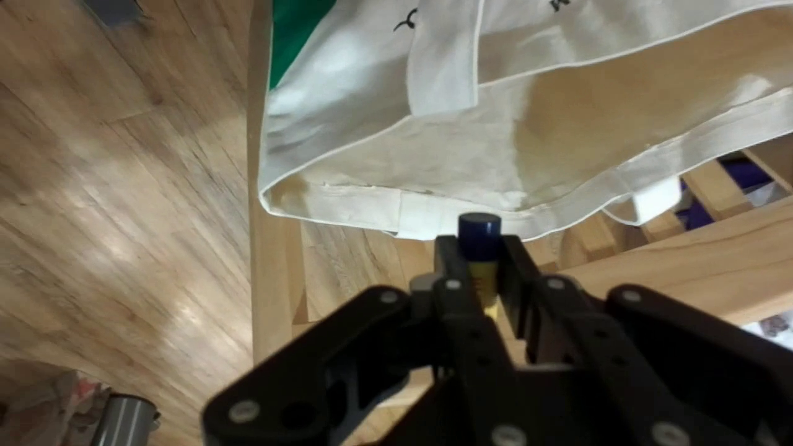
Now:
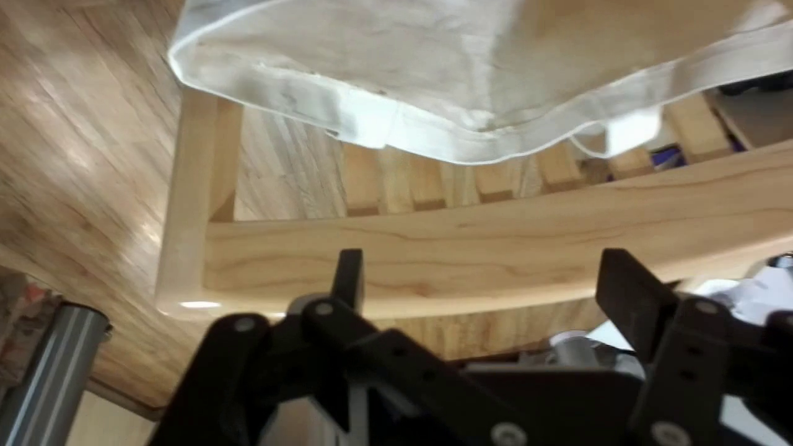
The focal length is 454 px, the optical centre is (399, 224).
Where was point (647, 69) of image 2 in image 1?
[658, 144]
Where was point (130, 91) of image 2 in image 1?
[167, 187]
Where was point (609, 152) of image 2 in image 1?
[640, 220]
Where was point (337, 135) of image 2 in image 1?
[396, 234]
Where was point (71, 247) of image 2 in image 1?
[117, 338]
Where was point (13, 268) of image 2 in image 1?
[64, 366]
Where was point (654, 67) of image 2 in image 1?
[664, 143]
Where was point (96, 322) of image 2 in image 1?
[144, 411]
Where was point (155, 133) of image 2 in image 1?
[191, 222]
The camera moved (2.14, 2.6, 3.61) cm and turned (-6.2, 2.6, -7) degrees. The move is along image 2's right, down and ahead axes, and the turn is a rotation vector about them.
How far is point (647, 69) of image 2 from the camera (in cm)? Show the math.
Match in image 1: (658, 144)
Lens distortion: small
With the camera's turn undone = (658, 144) rotated by (6.2, -2.6, 7) degrees = (647, 126)
Shift in y = 126 - 69 = 57 px
Pixels from centre = 126 - 224 = -98 px
Depth = (focal length * move down - pixels from centre * move ahead) / shift = (454 * 2.6 - (-98) * 3.61) / 57 = (1180.4 - (-353.78)) / 57 = 1534.18 / 57 = 26.9 cm
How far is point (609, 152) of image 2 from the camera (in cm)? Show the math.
Match in image 1: (640, 220)
Lens distortion: small
With the camera's turn undone = (640, 220) rotated by (6.2, -2.6, 7) degrees = (617, 199)
Shift in y = 199 - 152 = 47 px
Pixels from centre = 199 - 224 = -25 px
Depth = (focal length * move down - pixels from centre * move ahead) / shift = (454 * 2.6 - (-25) * 3.61) / 47 = (1180.4 - (-90.25)) / 47 = 1270.65 / 47 = 27.0 cm
